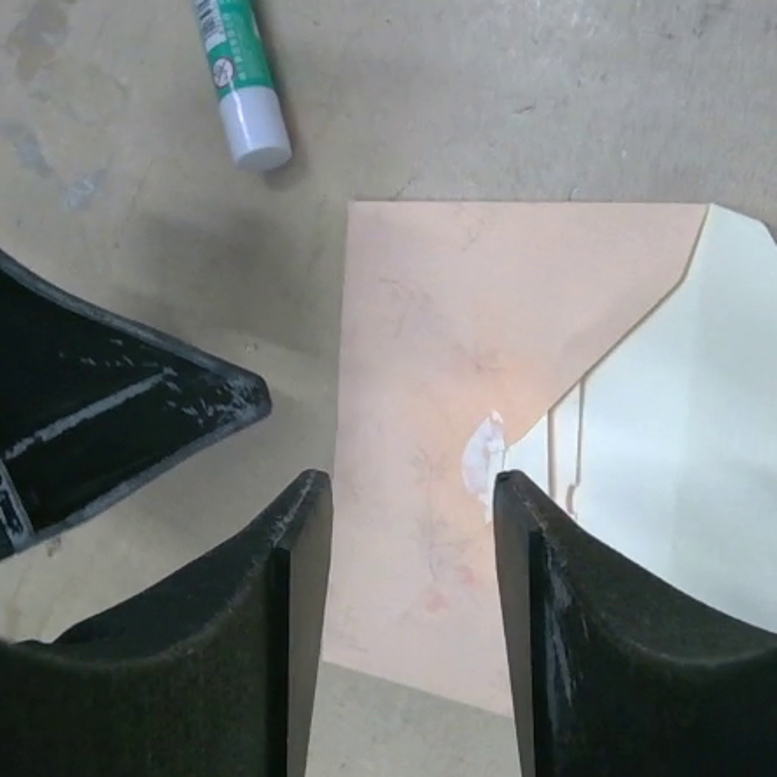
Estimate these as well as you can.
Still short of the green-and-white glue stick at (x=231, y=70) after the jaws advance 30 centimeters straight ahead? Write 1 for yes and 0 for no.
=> 0
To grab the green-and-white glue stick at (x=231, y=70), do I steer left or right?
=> Left
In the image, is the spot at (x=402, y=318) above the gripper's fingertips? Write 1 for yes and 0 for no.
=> 1
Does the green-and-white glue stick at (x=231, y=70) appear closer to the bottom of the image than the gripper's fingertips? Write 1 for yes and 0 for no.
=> 0
